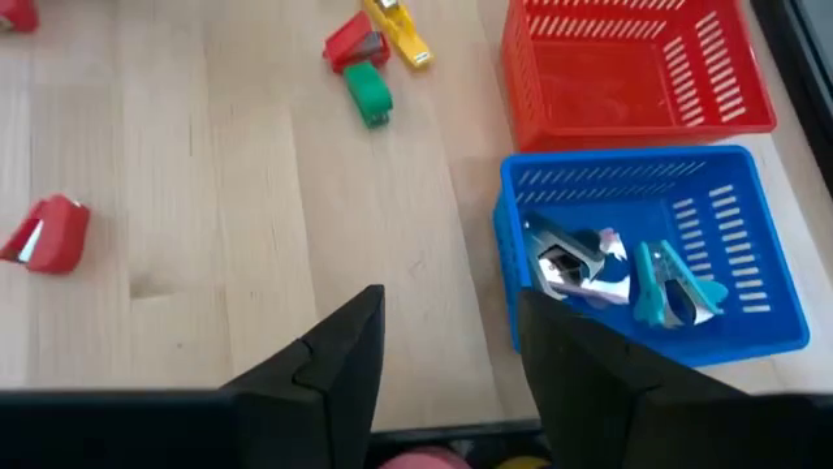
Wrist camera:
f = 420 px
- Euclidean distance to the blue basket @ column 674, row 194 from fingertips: 23.8 centimetres
